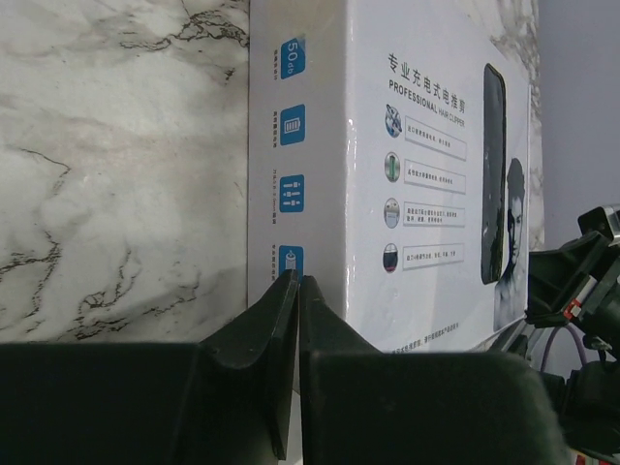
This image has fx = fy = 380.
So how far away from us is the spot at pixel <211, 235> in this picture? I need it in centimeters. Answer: 17.1 cm
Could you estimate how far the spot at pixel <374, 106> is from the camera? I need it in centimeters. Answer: 15.2 cm
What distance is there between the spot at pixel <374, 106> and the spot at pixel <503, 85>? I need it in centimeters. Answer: 17.6 cm
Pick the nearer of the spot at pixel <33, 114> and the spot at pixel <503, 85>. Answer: The spot at pixel <33, 114>
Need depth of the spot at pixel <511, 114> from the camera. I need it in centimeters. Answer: 29.1 cm
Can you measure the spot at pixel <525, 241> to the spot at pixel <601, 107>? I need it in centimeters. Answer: 43.0 cm
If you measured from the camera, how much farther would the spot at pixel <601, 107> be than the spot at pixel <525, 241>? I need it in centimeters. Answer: 26.2 cm
